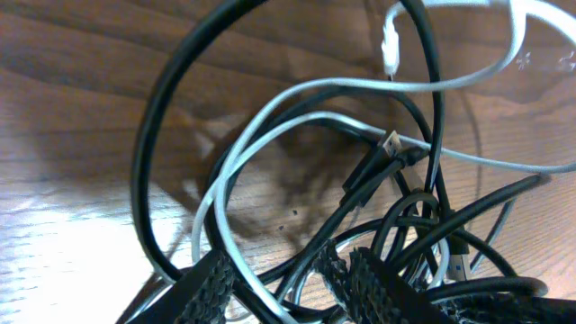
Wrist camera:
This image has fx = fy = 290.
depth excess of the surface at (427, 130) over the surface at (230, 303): 3 centimeters
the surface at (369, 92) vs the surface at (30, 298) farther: the surface at (369, 92)
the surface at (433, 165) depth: 16 centimeters
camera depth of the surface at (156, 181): 11 centimeters
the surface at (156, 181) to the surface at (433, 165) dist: 13 centimeters
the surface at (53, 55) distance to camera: 9 centimeters
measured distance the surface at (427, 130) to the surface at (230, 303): 14 centimeters
